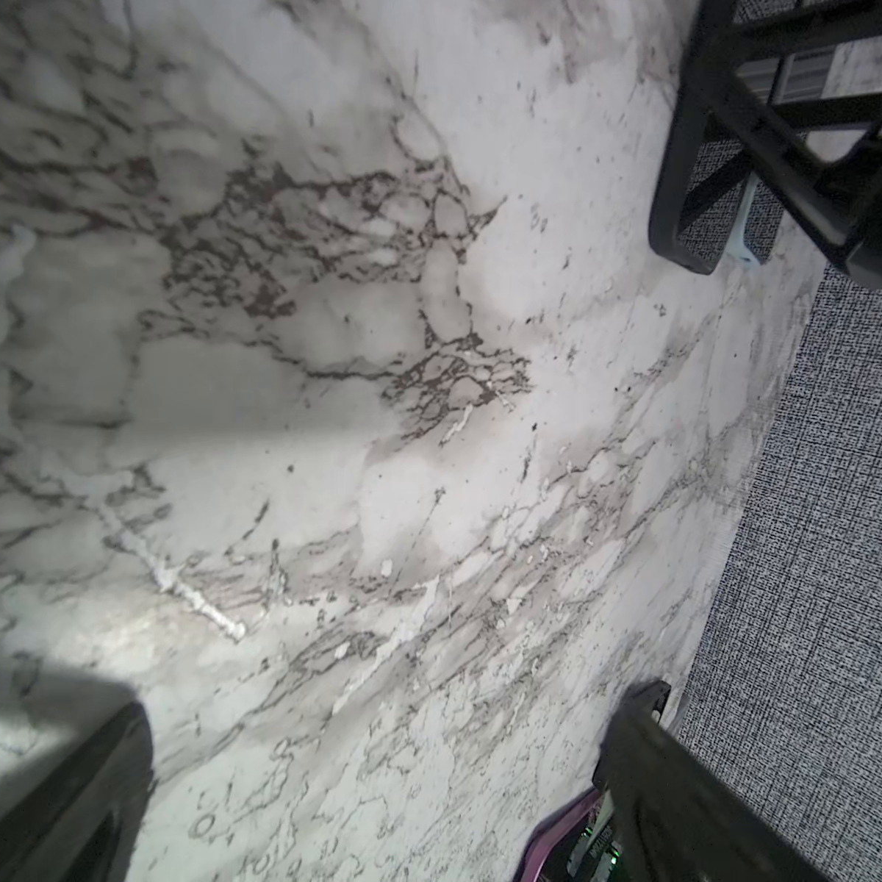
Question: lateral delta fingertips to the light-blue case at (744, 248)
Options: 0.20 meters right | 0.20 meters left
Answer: 0.20 meters right

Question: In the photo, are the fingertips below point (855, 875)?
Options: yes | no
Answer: no

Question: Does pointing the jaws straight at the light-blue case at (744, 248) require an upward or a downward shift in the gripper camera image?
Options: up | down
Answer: up

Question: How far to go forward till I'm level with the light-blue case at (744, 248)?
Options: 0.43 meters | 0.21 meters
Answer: 0.21 meters

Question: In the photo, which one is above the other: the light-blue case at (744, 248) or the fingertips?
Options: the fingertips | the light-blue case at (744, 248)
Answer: the light-blue case at (744, 248)

